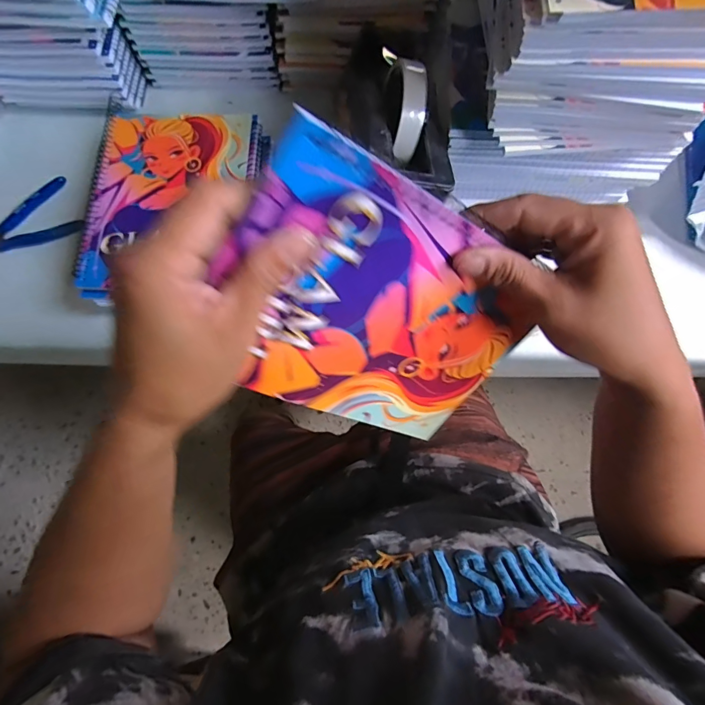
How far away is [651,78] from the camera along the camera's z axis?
264mm

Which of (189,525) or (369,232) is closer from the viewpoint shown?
(369,232)

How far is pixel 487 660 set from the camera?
20.1 centimetres

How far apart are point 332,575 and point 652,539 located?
0.215 meters

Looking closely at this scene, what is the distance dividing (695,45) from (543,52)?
0.089 m

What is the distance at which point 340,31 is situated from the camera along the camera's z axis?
419mm

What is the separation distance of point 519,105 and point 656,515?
0.972 feet

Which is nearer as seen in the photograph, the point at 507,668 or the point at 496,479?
the point at 507,668

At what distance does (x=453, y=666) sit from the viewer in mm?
192

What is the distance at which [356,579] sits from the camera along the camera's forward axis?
252 millimetres

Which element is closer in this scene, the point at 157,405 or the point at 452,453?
the point at 157,405

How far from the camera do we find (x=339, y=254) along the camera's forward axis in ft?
0.630

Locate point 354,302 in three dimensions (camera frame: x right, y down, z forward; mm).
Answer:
(1, -26, 214)

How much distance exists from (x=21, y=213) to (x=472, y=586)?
573 mm

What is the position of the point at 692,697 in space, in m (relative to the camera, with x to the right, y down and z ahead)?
(0.141, 0.142, 0.167)

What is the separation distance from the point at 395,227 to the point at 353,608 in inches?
8.29

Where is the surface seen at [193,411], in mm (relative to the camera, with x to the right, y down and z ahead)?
(-72, 27, 183)

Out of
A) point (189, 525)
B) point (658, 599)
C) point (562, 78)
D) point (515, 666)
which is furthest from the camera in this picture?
point (189, 525)

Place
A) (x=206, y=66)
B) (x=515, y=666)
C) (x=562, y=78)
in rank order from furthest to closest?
(x=206, y=66) > (x=562, y=78) > (x=515, y=666)

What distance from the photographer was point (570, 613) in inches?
8.37

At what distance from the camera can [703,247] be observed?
0.419m

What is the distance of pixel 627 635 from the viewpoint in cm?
19.8

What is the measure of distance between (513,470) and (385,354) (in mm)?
303
